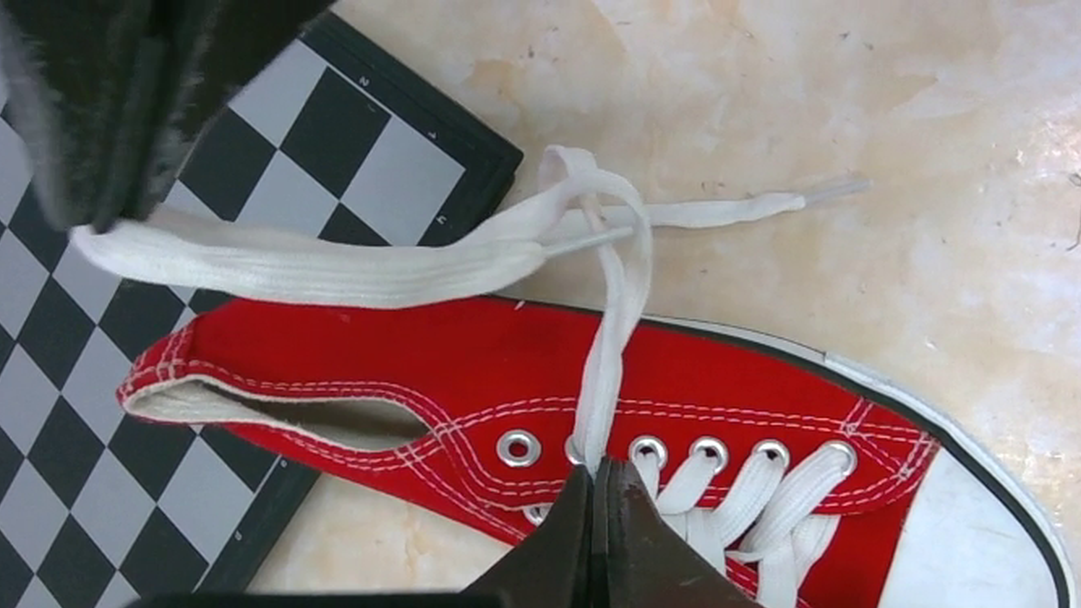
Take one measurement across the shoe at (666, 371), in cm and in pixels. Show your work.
Physical size ≈ 19.3 cm
Endpoints: (121, 227), (992, 458)
Size in the image = √((992 − 121)² + (458 − 227)²) = 901 px
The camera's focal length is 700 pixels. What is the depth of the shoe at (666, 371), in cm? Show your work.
Depth = focal length × physical size ÷ size in the image = 700 × 19.3 ÷ 901 = 15.0 cm
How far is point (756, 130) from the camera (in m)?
0.220
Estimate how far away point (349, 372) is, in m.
0.187
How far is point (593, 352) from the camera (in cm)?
17.6
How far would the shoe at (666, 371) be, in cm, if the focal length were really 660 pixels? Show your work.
Depth = focal length × physical size ÷ size in the image = 660 × 19.3 ÷ 901 = 14.1 cm
